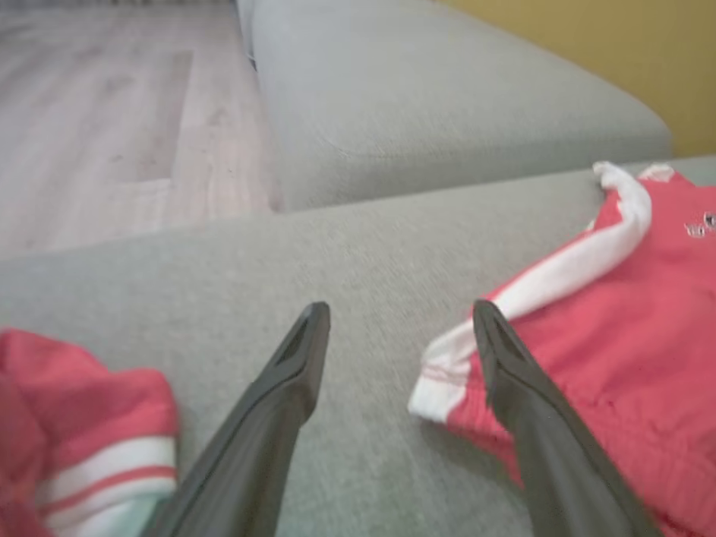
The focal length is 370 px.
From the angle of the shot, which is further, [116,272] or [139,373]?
[116,272]

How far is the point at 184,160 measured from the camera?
3.471 feet

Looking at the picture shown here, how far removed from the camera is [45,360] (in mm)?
127

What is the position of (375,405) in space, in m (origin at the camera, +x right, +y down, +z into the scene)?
(0.007, 0.053, 0.140)

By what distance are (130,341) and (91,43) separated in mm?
2355

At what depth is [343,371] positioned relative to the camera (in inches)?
6.02

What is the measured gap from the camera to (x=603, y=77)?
2.167ft

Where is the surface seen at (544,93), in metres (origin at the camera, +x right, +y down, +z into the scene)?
(0.260, -0.245, 0.499)

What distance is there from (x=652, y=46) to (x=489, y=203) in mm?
598

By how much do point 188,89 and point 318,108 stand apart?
1.215 m

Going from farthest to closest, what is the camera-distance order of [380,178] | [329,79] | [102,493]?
[329,79] > [380,178] > [102,493]

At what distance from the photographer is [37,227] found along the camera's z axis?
85.0 cm

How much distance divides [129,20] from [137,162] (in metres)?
1.823

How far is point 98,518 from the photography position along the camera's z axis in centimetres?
10.6

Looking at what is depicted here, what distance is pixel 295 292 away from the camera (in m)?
0.191

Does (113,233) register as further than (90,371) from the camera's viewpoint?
Yes

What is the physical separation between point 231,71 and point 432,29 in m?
1.161

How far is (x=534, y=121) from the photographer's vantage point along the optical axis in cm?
45.8

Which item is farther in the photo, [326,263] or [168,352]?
[326,263]

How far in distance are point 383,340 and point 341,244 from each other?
0.076m

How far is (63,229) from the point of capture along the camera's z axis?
0.844 metres

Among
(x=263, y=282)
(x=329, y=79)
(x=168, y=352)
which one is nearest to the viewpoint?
(x=168, y=352)

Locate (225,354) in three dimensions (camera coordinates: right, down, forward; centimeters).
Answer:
(-5.6, 3.7, 16.3)
